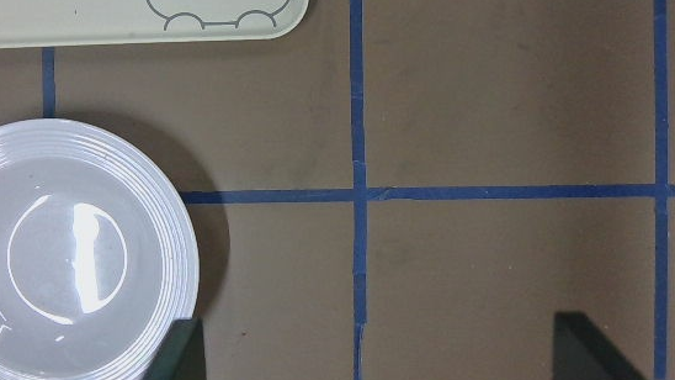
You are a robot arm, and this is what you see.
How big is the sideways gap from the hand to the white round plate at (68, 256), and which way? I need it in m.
0.221 meters to the left.

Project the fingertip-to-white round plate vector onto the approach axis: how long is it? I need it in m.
~0.282 meters.

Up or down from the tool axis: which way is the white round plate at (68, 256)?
Down.

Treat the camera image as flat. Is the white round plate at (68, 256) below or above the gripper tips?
Above.

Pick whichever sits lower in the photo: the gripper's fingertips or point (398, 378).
Point (398, 378).

